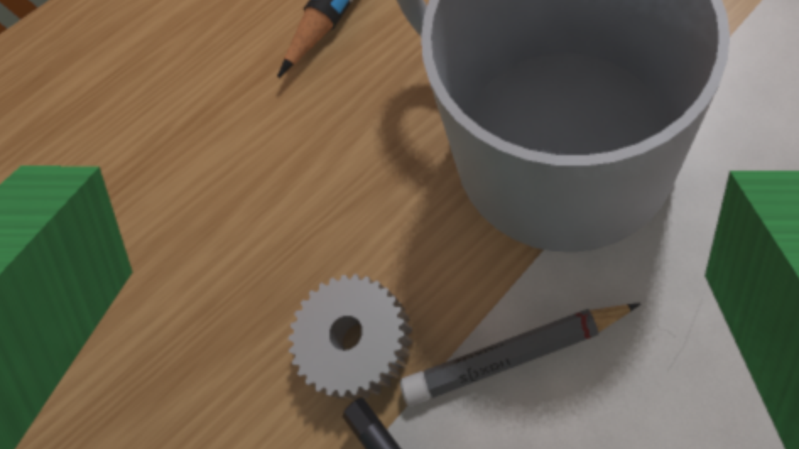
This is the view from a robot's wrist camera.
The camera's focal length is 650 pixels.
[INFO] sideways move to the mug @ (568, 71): 5 cm right
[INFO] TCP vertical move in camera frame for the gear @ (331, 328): Down
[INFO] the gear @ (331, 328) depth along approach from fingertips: 8 cm
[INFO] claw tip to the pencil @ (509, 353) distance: 13 cm
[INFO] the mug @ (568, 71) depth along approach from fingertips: 17 cm
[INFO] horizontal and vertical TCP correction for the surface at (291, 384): 6 cm left / 13 cm down
